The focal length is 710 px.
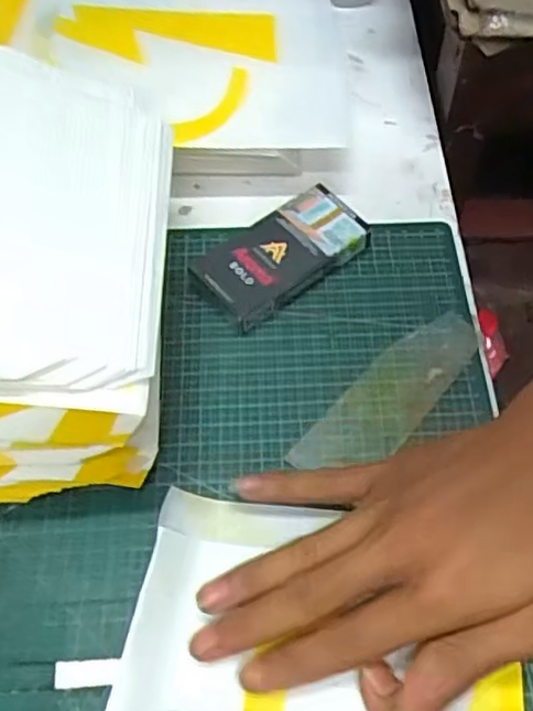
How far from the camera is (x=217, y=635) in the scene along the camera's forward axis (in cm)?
29.5

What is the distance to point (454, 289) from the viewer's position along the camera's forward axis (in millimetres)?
399

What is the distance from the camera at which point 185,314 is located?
15.58 inches

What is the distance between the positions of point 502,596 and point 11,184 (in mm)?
383

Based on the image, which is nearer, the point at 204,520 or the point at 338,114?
the point at 204,520

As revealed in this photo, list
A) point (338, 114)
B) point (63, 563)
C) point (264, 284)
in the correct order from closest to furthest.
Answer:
point (63, 563) < point (264, 284) < point (338, 114)

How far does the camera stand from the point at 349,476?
0.318m

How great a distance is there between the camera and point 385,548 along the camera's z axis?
0.283 meters

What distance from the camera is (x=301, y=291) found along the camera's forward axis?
0.399 meters

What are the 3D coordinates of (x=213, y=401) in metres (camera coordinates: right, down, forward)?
(-0.027, 0.024, 0.368)

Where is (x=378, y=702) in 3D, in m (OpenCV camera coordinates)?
(0.045, 0.137, 0.283)

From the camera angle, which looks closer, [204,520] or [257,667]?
[257,667]

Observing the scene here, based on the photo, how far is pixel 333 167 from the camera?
0.451 m

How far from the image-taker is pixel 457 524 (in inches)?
10.83

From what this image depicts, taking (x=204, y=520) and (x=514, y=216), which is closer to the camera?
(x=204, y=520)

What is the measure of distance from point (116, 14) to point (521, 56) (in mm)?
257

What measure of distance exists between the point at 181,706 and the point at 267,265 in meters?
0.217

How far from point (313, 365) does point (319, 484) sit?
78 mm

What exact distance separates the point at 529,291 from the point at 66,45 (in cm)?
92.8

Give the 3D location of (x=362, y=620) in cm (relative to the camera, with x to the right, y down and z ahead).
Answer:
(3.8, 10.3, 27.8)

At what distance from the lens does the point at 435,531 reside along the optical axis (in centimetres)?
27.7

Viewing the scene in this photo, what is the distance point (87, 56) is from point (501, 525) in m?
0.358

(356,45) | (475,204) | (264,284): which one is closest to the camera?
(264,284)
